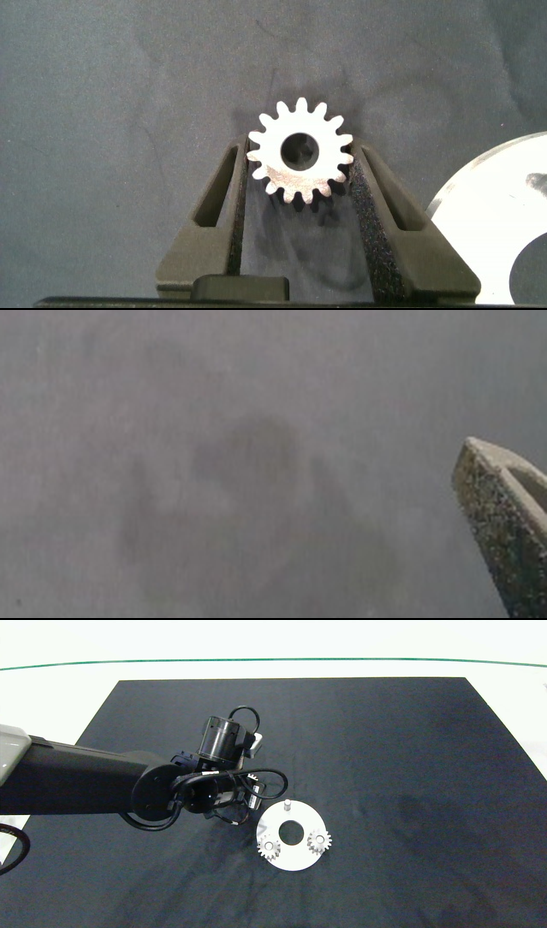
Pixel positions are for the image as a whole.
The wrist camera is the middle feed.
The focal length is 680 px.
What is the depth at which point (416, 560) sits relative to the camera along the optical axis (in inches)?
16.71

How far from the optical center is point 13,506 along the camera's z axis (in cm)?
35.8

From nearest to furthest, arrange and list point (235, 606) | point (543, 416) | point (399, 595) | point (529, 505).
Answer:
point (529, 505)
point (235, 606)
point (399, 595)
point (543, 416)

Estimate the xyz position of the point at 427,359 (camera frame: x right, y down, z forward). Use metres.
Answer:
(0.096, -0.068, 0.471)

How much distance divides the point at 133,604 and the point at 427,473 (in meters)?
0.200

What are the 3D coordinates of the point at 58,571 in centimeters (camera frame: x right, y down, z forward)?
(-11.7, 5.9, 35.5)

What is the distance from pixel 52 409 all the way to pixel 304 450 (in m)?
0.154

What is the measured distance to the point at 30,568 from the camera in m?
0.351

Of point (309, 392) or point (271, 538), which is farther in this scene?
point (309, 392)

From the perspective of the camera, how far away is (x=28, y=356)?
38.6cm

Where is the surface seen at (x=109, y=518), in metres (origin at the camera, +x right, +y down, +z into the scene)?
(-0.093, 0.031, 0.373)

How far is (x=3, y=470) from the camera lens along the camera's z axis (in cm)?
36.1

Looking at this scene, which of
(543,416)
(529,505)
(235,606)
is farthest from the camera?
(543,416)

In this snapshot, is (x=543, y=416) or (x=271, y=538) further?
(x=543, y=416)

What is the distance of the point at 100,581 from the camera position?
0.361 m

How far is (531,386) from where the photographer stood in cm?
49.0

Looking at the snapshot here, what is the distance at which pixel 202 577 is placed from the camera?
1.247 ft

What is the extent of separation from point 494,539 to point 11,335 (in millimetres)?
340

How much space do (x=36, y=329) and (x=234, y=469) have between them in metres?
0.146

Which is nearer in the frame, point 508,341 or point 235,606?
point 235,606

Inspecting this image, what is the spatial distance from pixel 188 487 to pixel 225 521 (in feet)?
0.095

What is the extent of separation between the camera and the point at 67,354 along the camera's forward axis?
395 mm

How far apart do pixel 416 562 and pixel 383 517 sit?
0.033 m
